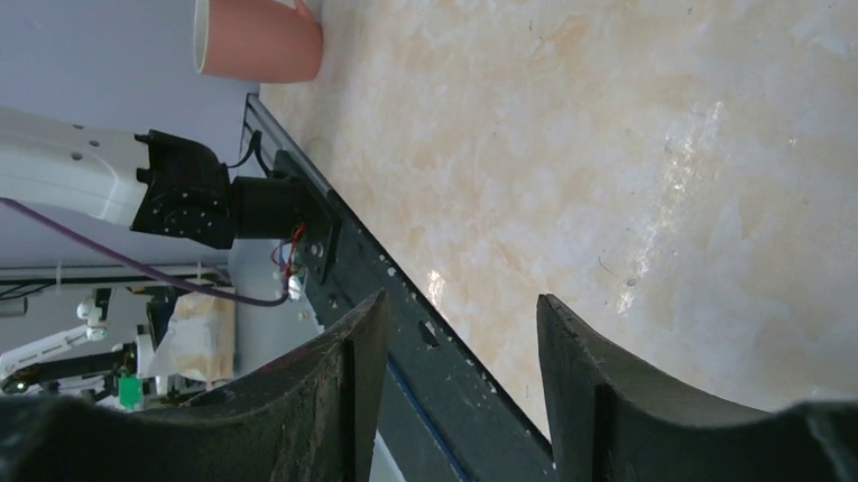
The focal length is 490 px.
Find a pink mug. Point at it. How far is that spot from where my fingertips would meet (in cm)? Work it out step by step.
Where the fingertips would meet: pixel (462, 302), depth: about 14.9 cm
Pink mug: pixel (259, 38), depth: about 43.0 cm
Ahead = object depth - fingertip depth = 43.0 - 14.9 = 28.1 cm
Right of the fingertips: about -18.9 cm
Down from the fingertips: about -19.6 cm
Total distance = sqrt(ahead^2 + right^2 + down^2) = sqrt(28.1^2 + (-18.9)^2 + (-19.6)^2) = 39.1 cm
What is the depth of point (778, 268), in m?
0.15
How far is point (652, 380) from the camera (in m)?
0.08
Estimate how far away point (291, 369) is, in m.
0.09
